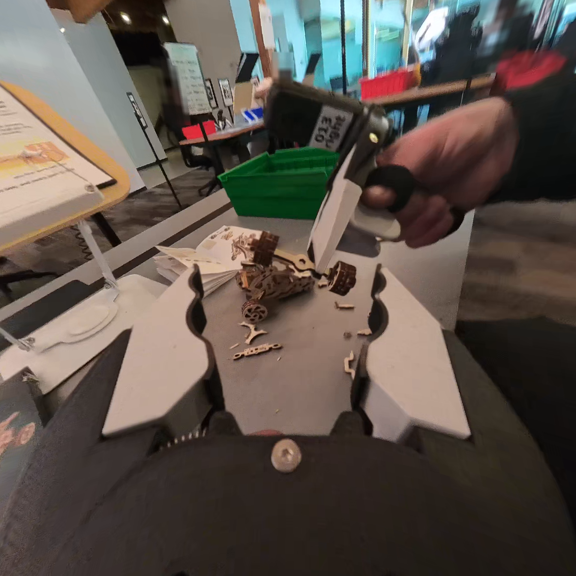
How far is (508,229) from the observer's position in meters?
1.47

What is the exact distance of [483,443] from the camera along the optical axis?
5.5 centimetres

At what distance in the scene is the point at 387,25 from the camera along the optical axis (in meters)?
4.88

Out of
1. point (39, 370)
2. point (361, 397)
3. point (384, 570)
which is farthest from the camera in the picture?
point (39, 370)

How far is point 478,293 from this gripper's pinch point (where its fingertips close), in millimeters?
1337

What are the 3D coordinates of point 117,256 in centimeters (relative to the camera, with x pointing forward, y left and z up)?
(58.4, 41.3, 7.5)

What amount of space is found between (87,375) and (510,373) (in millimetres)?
309

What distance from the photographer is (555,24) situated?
5.794 ft

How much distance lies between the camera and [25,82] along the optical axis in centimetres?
301.2

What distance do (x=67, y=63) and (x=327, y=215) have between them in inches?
208.19

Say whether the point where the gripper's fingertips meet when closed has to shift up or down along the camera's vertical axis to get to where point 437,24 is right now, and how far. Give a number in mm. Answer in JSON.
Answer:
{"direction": "up", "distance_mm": 2754}

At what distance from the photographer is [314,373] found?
0.24 meters

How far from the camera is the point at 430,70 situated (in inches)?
53.51

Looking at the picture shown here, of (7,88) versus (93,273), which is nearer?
(7,88)

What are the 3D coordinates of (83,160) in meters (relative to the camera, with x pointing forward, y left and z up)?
(0.347, 0.293, 0.183)

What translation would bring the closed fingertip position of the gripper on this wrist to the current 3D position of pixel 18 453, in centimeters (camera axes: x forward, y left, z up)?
(6.4, 24.1, -16.3)

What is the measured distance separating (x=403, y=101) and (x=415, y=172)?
173.3 cm

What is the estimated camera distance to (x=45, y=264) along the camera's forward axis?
2.56m

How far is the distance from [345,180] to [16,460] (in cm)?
35.6

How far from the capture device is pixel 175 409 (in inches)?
2.43

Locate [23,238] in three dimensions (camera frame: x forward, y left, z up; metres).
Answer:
(0.275, 0.301, 0.056)

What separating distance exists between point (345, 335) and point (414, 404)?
0.693 ft

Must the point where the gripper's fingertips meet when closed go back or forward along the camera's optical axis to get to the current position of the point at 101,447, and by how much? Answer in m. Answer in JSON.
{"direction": "back", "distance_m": 0.097}

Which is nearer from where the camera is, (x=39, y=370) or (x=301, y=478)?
(x=301, y=478)

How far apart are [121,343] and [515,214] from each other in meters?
2.22

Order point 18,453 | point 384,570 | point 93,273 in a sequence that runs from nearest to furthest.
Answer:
point 384,570 → point 18,453 → point 93,273

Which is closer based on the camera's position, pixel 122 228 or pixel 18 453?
pixel 18 453
